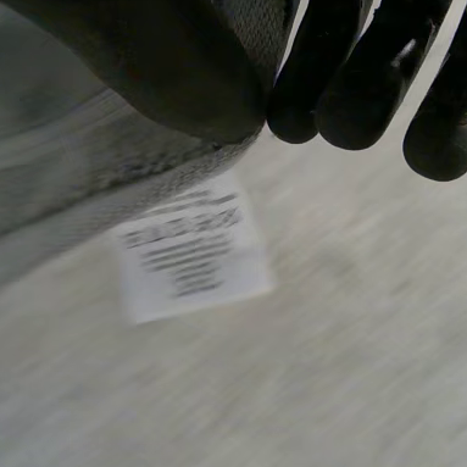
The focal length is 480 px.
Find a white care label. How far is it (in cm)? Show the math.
Location: (190, 251)
Edges: (122, 274), (256, 229)
Apparent size = sqrt((256 - 122)^2 + (274 - 229)^2) = 141 px
True size: about 14.9 cm
Distance from the camera = focal length * true size / apparent size = 480 * 14.9 / 141 = 50.7 cm
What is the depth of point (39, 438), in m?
0.445
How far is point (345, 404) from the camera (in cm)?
48.2
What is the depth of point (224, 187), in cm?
54.5
